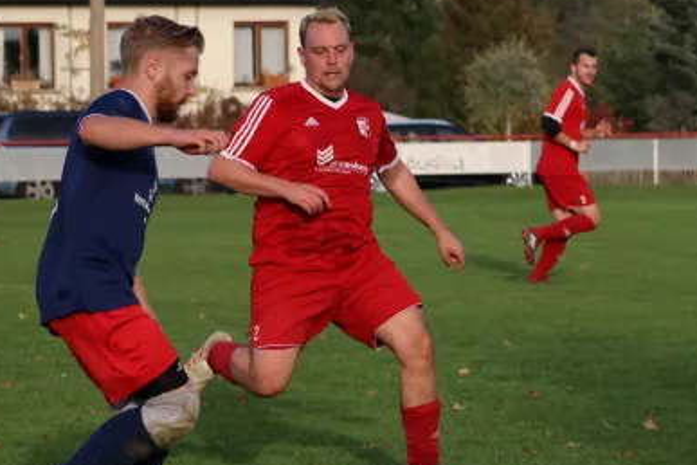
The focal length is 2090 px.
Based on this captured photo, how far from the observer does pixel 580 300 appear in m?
18.7

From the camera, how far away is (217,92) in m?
58.4

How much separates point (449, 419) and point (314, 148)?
8.94 ft

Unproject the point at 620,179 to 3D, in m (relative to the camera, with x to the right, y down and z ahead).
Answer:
(5.77, -1.13, 44.28)

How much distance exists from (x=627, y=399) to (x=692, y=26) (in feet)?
225

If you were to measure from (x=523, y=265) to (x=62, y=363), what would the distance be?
9456 millimetres

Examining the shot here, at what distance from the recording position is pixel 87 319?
7.21 meters

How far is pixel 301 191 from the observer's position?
8426mm

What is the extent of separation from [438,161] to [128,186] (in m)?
35.3

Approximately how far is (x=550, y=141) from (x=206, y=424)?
30.4 ft

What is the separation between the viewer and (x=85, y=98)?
189ft

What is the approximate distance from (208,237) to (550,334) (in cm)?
1355

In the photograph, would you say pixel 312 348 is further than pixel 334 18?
Yes

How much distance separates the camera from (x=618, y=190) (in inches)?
1630

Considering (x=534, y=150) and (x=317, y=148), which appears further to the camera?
(x=534, y=150)

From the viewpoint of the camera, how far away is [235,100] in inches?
2061

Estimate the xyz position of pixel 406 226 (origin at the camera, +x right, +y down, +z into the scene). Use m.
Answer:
(0.86, -0.09, 31.29)

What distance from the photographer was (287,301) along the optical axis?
30.0ft

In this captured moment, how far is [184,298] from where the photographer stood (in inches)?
767

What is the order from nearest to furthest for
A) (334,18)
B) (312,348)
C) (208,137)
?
(208,137) → (334,18) → (312,348)

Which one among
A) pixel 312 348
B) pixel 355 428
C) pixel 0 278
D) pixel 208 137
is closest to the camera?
pixel 208 137

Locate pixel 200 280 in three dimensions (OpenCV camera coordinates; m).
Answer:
(-1.52, 0.49, 21.54)
